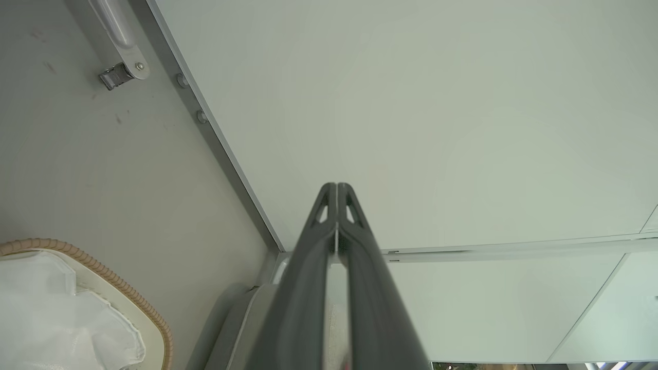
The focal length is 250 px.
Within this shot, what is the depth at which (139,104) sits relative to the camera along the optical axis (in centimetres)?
52.1

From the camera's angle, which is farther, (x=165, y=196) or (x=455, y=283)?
(x=455, y=283)

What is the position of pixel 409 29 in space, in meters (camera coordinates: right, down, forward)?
(0.148, -0.276, 0.461)

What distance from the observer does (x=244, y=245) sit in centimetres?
83.2

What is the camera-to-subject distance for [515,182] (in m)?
0.607

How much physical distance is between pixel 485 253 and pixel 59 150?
1042 mm

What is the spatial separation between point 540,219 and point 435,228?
26.8 cm

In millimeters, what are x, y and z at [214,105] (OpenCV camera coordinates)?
(-283, -178, 614)

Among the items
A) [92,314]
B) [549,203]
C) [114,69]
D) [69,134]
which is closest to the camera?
[92,314]

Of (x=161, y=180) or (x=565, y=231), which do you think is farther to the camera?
(x=565, y=231)

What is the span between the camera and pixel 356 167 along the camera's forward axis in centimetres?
66.3

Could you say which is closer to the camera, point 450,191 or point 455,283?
point 450,191

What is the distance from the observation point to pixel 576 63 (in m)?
0.438

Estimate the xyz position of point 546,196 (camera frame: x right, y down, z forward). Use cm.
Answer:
(54.3, 4.6, 61.2)

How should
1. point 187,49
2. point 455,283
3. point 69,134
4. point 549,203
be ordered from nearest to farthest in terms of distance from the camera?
point 69,134
point 187,49
point 549,203
point 455,283

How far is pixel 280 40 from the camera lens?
508mm

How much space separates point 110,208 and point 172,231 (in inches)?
5.79

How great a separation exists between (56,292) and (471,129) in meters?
0.747

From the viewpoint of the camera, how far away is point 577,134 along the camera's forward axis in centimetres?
51.2

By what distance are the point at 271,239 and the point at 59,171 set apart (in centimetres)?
70.1

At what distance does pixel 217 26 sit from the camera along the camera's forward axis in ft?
1.665

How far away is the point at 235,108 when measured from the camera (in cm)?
61.1

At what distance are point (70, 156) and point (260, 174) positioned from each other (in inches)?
15.89
